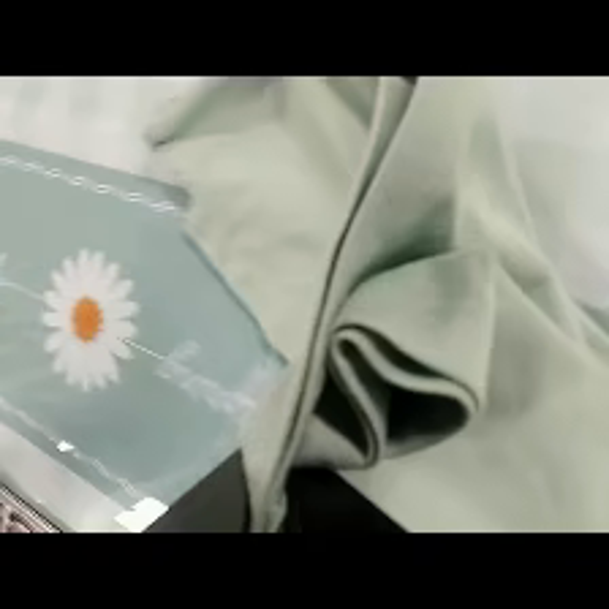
> From this vantage point, how far off is point (188, 507)? In cm, please.
14.3
> What's the depth of point (221, 485) in this frame? In cm, please.
15.8
> Distance of point (352, 501) from the lens? In cm, please.
14.7
> Based on this photo, what's the distance between point (221, 485) and point (352, 501)? In cm, please.
3.3
